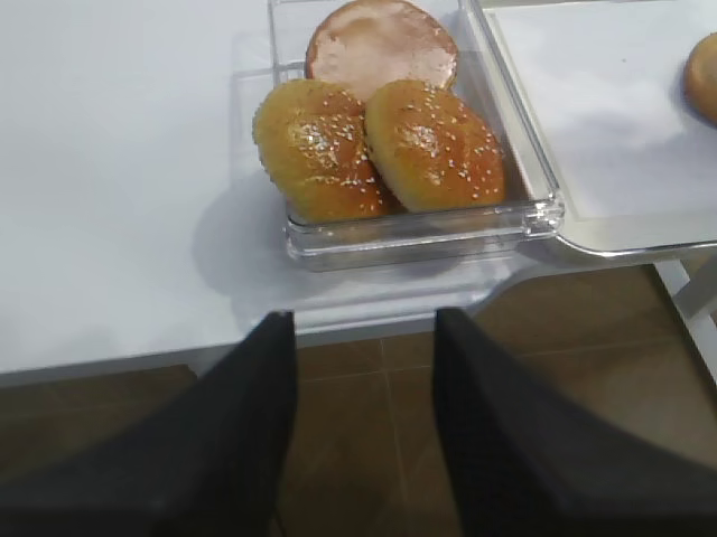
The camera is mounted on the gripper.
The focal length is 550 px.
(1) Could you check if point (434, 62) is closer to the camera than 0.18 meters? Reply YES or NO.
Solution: NO
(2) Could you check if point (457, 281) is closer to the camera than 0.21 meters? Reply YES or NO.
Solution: NO
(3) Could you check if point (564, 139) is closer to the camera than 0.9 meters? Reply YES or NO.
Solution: YES
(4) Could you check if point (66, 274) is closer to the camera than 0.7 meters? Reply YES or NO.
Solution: YES
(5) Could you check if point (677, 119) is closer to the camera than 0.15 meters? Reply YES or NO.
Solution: NO
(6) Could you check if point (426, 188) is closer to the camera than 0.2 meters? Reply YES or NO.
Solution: NO
